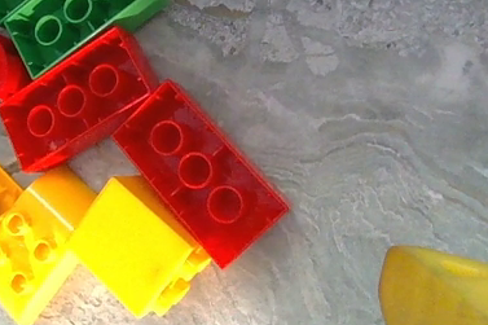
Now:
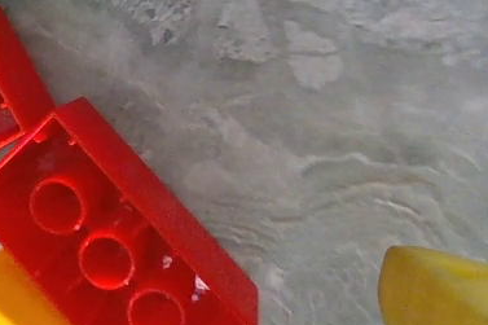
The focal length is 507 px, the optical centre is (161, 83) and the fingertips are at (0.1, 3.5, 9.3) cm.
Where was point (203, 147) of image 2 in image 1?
[255, 116]
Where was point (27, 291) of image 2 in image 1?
[147, 192]
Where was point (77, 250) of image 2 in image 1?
[177, 165]
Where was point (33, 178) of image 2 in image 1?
[153, 121]
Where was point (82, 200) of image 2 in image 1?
[182, 133]
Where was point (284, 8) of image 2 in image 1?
[300, 30]
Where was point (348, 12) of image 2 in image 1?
[339, 29]
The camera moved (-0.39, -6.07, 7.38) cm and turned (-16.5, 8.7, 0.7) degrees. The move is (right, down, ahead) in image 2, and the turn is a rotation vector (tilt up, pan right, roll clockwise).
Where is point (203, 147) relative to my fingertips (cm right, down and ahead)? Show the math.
In image 1: (255, 116)
Lens distortion: small
Without the rotation = (255, 116) rotated by (16.5, -8.7, -0.7) degrees = (177, -32)
Parallax in y = -32 − 147 = -179 px
Pixels from centre = -32 − 83 = -115 px
Depth = (focal length × move down − pixels from centre × move ahead) / parallax = (507 × (-6.07) − (-115) × 7.38) / (-179) = (-3077.49 − (-848.7)) / (-179) = -2228.79 / (-179) = 12.5 cm
Right of the camera = (x − centre x) × depth / focal length = (203 − 161) × 12.5 / 507 = 1.0 cm
Down from the camera = (y − centre y) × depth / focal length = (147 − 83) × 12.5 / 507 = 1.6 cm
From the fingertips = (right, down, depth) − fingertips = (1.0, 1.6, 12.5) − (0.1, 3.5, 9.3) = (0.9, -1.9, 3.2) cm
Between the fingers? no
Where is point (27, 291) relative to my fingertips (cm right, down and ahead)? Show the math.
In image 1: (147, 192)
Lens distortion: small
Without the rotation = (147, 192) rotated by (16.5, -8.7, -0.7) degrees = (70, 45)
Parallax in y = 45 − 291 = -246 px
Pixels from centre = 45 − 83 = -38 px
Depth = (focal length × move down − pixels from centre × move ahead) / parallax = (507 × (-6.07) − (-38) × 7.38) / (-246) = (-3077.49 − (-280.44)) / (-246) = -2797.05 / (-246) = 11.4 cm
Right of the camera = (x − centre x) × depth / focal length = (27 − 161) × 11.4 / 507 = -3.0 cm
Down from the camera = (y − centre y) × depth / focal length = (291 − 83) × 11.4 / 507 = 4.7 cm
From the fingertips = (right, down, depth) − fingertips = (-3.0, 4.7, 11.4) − (0.1, 3.5, 9.3) = (-3.1, 1.2, 2.1) cm
Between the fingers? no
